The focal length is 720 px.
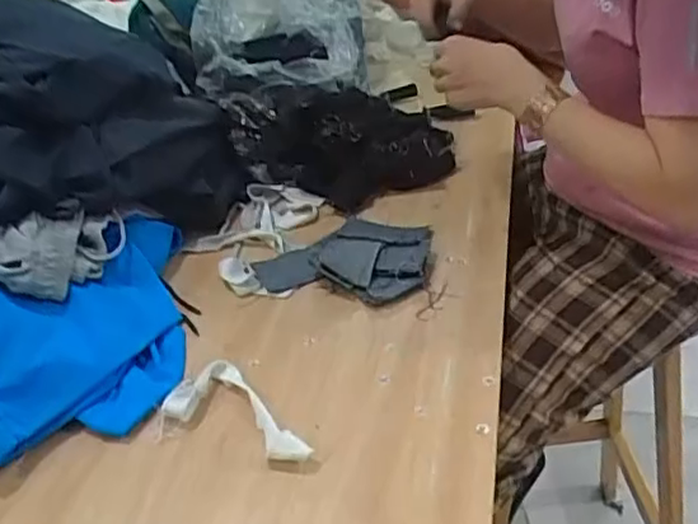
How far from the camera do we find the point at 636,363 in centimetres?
77.1

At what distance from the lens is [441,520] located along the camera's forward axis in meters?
0.573

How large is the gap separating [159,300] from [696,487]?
1294mm

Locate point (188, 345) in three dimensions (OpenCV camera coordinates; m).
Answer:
(-0.176, 0.092, 0.790)

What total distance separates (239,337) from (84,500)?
239 mm

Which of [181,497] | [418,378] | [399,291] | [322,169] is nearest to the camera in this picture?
[181,497]

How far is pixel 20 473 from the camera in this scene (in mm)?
649

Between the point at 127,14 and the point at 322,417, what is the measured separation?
97.3 cm

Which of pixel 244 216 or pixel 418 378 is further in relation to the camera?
pixel 244 216

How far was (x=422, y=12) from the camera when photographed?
0.929 m

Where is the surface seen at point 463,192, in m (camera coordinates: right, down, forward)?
(0.154, -0.093, 0.966)

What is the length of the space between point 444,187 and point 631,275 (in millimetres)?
306

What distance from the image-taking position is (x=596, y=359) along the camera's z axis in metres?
0.747

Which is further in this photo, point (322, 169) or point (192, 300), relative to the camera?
point (322, 169)

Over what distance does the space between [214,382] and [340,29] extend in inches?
23.05

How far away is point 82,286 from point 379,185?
1.468ft

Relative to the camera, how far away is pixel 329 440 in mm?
649

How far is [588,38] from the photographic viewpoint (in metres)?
0.709

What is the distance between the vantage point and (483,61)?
76.8 cm

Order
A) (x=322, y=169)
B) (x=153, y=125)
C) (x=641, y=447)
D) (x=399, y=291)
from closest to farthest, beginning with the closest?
(x=399, y=291) < (x=153, y=125) < (x=322, y=169) < (x=641, y=447)

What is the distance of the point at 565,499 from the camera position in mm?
1507

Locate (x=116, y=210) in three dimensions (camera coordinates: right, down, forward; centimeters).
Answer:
(-27.0, -6.0, 83.5)

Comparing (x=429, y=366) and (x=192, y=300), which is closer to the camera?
(x=429, y=366)
